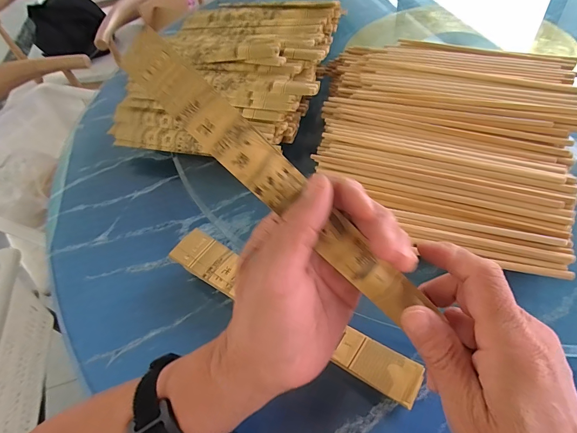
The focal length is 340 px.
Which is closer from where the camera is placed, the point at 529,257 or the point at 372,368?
the point at 372,368

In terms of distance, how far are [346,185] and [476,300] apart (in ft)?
0.319

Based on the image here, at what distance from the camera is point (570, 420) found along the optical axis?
16.3cm

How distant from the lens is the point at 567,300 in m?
0.318

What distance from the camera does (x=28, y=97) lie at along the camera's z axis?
0.970 metres

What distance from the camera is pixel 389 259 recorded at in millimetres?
185

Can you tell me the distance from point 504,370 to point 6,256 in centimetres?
79.0

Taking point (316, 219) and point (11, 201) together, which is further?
point (11, 201)

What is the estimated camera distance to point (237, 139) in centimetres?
20.8

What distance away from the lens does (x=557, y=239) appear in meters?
0.307

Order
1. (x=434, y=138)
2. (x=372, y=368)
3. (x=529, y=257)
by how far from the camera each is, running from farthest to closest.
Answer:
(x=434, y=138) > (x=529, y=257) > (x=372, y=368)

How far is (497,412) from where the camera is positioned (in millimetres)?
163

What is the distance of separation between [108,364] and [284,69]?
0.423 meters

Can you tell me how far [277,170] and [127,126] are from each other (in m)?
0.423

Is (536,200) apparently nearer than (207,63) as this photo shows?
Yes

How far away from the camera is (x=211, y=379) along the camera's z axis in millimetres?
207

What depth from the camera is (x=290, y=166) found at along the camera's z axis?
0.689 ft

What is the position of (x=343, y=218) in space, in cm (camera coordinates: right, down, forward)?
(3.5, 0.1, 21.4)

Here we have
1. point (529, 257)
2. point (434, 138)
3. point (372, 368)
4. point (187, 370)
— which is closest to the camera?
point (187, 370)

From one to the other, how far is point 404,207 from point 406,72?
0.724 feet

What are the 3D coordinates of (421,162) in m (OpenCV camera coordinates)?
(0.154, -0.063, 0.389)

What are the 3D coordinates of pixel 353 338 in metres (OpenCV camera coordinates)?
(0.058, 0.107, 0.297)

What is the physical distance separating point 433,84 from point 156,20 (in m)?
1.006
